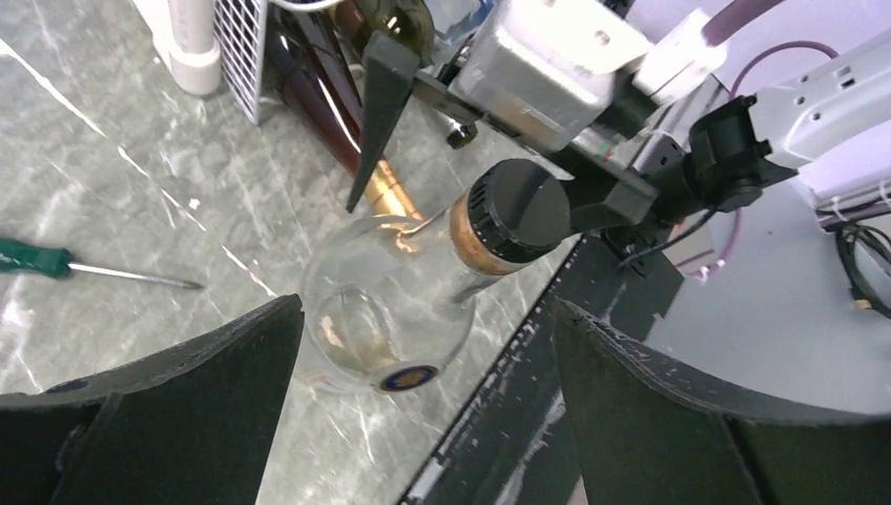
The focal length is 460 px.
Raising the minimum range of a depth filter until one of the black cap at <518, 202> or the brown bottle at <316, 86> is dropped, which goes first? The black cap.
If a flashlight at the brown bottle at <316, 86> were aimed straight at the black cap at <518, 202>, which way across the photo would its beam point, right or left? Right.
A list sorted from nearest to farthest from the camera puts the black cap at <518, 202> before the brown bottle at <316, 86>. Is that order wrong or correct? Correct.
